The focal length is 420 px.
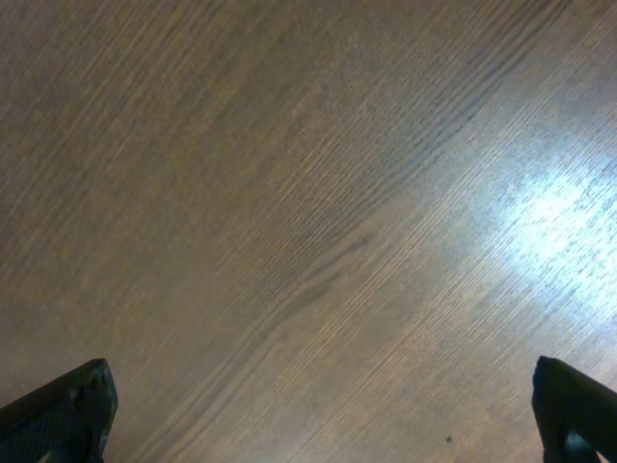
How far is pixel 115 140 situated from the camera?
27.2cm

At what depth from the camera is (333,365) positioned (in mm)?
316

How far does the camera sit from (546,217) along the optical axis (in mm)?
297

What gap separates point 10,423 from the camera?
0.225ft

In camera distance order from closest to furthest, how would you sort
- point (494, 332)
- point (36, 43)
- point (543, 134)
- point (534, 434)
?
point (36, 43) < point (543, 134) < point (494, 332) < point (534, 434)

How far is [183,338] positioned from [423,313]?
17.8 centimetres

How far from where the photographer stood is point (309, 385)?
31.9cm

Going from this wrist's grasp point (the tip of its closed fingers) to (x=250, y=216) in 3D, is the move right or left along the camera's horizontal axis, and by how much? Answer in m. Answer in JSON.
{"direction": "left", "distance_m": 0.041}

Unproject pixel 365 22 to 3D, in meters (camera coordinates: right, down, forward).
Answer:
(0.036, -0.133, 0.263)

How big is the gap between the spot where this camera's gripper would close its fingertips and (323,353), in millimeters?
226

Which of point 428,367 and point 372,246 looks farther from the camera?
point 428,367

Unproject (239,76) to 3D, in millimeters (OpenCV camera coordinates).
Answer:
(-44, -99, 267)

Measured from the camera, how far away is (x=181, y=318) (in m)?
0.302

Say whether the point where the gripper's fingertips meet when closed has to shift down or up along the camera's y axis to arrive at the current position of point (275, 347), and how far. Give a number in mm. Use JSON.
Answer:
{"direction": "down", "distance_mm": 52}

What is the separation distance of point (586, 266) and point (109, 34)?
0.366 metres

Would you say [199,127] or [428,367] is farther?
[428,367]

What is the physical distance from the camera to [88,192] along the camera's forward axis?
0.279m

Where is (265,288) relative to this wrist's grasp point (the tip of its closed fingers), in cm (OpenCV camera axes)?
(-3.2, 0.6, 20.5)

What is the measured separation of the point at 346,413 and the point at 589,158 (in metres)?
0.259

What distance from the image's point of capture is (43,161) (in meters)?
0.273

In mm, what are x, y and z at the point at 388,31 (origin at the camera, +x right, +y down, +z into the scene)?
(51, -128, 264)

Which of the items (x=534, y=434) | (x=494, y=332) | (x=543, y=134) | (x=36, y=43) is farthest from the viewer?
(x=534, y=434)

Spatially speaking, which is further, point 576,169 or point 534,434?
point 534,434

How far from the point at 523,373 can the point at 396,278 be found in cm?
13.3

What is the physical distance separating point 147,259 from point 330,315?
0.136 metres

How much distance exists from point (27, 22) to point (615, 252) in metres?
0.428

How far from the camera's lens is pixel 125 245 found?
0.288m
